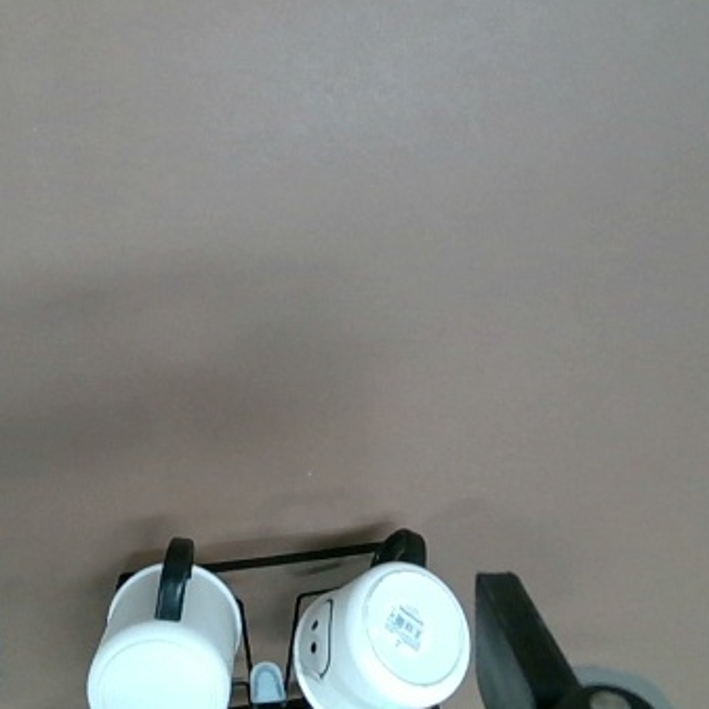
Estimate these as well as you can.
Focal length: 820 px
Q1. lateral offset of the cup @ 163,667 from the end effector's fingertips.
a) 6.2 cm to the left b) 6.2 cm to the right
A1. a)

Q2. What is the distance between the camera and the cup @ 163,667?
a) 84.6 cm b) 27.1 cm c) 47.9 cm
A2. c)

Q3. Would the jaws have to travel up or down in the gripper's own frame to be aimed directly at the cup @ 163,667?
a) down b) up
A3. a)

